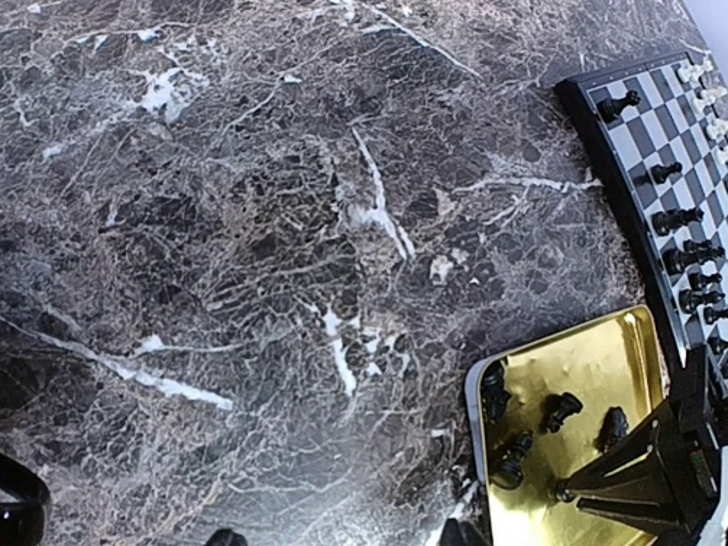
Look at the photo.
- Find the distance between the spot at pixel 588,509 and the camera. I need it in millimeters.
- 242 mm
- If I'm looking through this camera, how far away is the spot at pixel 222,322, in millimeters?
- 200 mm
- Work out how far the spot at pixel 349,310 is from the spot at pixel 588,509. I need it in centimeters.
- 17.9 cm
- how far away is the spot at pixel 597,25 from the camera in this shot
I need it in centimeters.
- 38.2 cm
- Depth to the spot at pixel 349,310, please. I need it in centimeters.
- 22.6 cm
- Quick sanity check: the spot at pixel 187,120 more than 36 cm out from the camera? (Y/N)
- N
